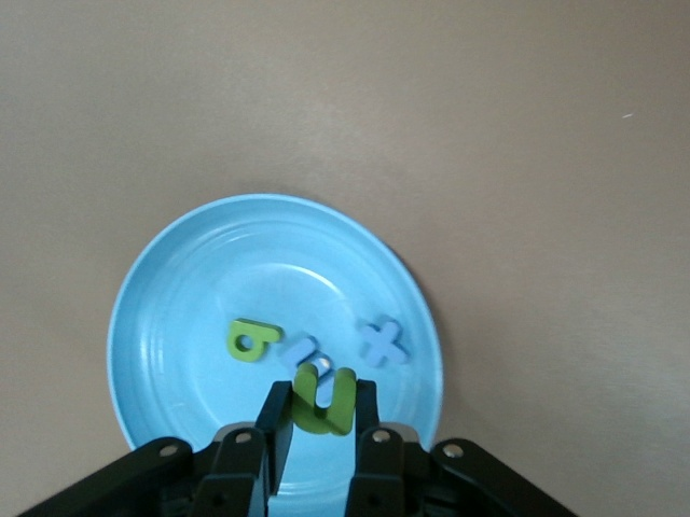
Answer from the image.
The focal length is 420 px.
The camera is separated from the point at column 317, row 359 by 246 millimeters.
Measured in 3D, the distance from the point at column 317, row 359 to the point at column 509, row 223 is 134 millimeters.
As the crow flies, the point at column 581, row 60 to the point at column 668, row 177 is 76 millimeters.
Going straight from the point at column 482, row 385 to the point at column 522, row 16 covers 205 millimeters.
Relative to the camera, the point at column 581, row 60 sits at a depth of 221 millimeters.
The point at column 482, row 385 sits 237 millimeters from the camera.
